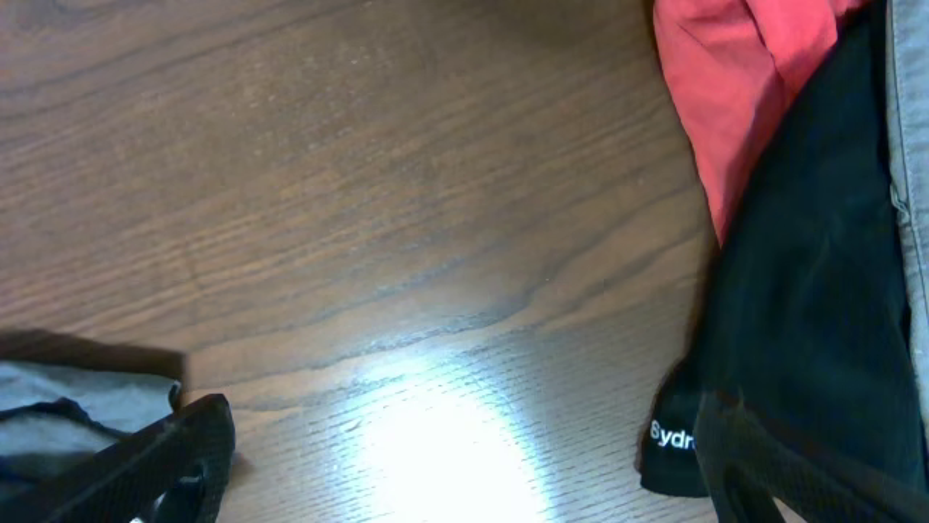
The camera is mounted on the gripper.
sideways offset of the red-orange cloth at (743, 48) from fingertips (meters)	right 0.134
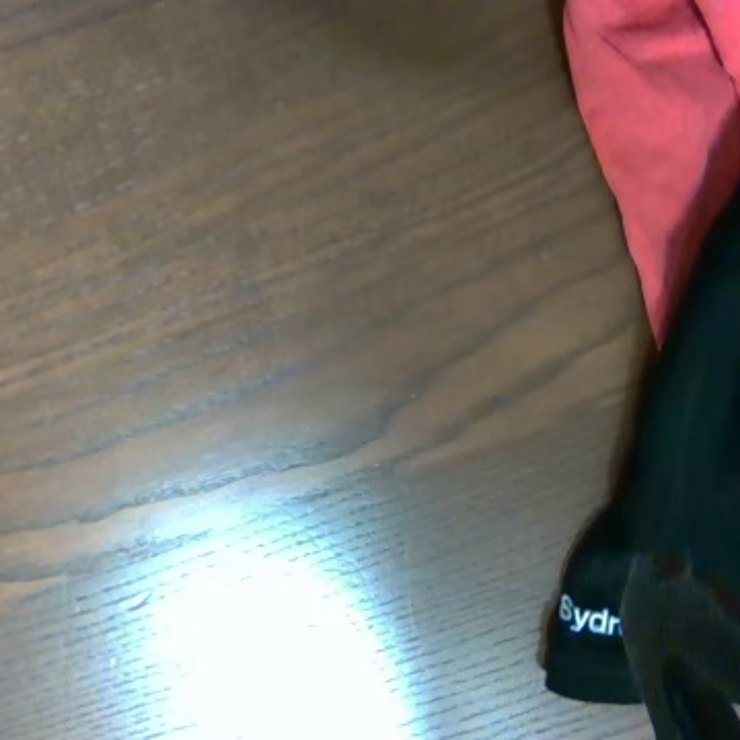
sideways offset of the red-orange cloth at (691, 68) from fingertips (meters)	right 0.134
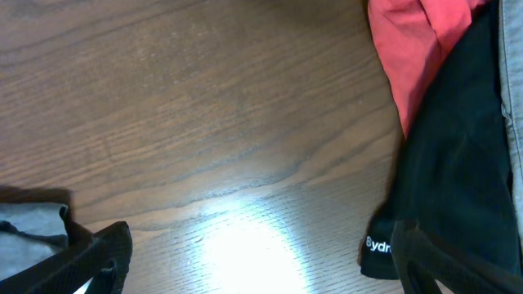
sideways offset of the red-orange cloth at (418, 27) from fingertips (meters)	right 0.134
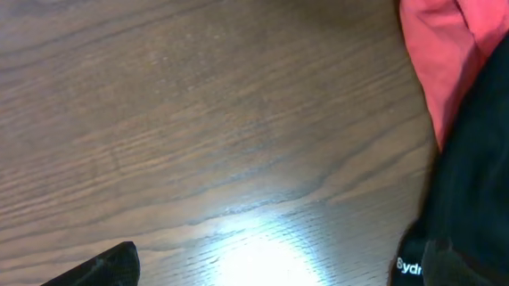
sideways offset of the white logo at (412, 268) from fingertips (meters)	right 0.116
